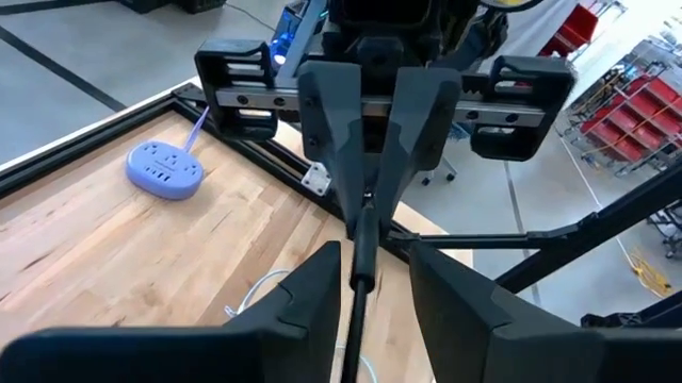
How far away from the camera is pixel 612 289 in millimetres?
3008

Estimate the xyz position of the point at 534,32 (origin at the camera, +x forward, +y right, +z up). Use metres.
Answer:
(3.245, 1.814, 1.540)

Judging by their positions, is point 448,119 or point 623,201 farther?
point 623,201

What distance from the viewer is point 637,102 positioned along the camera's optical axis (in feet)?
13.84

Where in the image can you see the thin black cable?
[360, 279]

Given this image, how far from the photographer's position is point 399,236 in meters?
0.68

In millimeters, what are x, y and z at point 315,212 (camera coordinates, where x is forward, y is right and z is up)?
(660, -52, -34)

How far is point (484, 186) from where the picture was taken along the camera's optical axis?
3.06 metres

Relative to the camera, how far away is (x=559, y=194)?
152.14 inches

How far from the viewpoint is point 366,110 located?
0.18m

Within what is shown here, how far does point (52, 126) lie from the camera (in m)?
1.49

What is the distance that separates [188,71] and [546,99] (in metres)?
2.44

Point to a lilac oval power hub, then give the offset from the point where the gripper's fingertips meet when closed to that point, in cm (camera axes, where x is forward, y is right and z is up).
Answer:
[165,169], offset (40.8, -27.8, 5.6)

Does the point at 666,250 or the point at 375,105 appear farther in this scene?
the point at 666,250

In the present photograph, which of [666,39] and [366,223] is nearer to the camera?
[366,223]

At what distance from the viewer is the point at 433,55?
0.18 meters

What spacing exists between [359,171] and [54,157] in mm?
511

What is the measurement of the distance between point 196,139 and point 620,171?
19.339ft

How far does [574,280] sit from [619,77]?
2.99 meters
